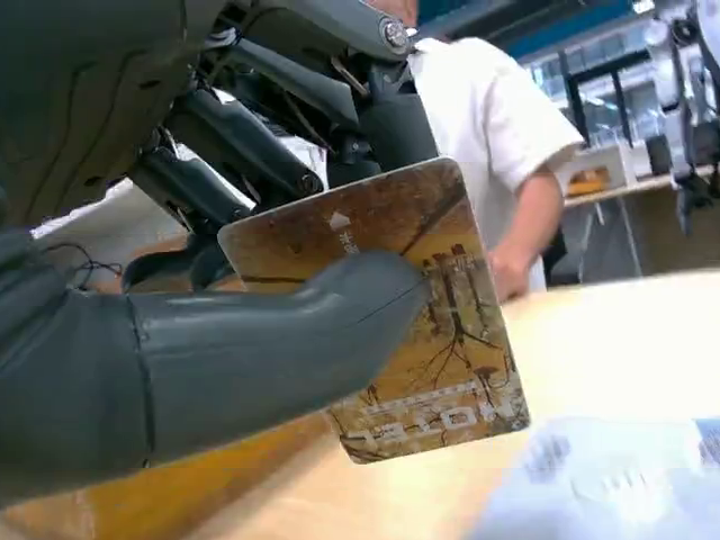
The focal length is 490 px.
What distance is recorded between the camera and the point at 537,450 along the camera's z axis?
15.2 centimetres

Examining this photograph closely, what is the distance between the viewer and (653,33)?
5.229 feet

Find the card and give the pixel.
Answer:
[458, 326]

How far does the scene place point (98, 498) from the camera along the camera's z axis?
0.193 meters

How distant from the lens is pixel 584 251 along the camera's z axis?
7.552 feet

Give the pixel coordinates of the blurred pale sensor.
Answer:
(674,478)
